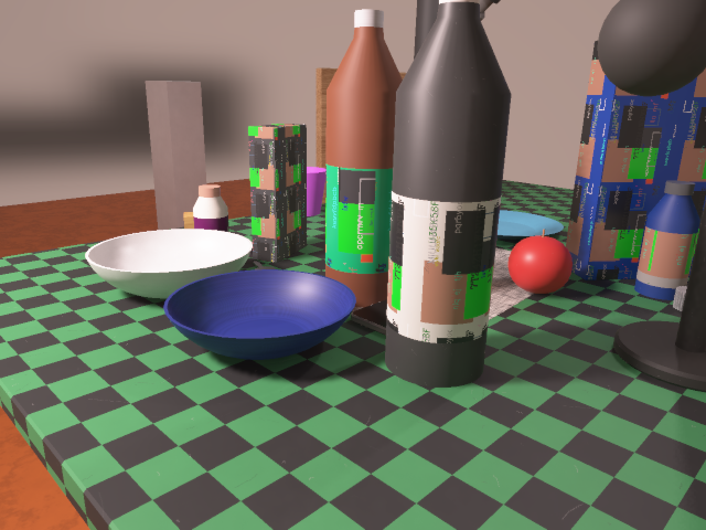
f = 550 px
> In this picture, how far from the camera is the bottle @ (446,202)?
16.2 in
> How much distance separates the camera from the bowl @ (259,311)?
23.1 in
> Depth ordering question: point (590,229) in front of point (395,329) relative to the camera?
No
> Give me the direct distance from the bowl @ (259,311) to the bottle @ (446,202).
10.3 in
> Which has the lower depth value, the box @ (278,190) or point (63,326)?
Point (63,326)
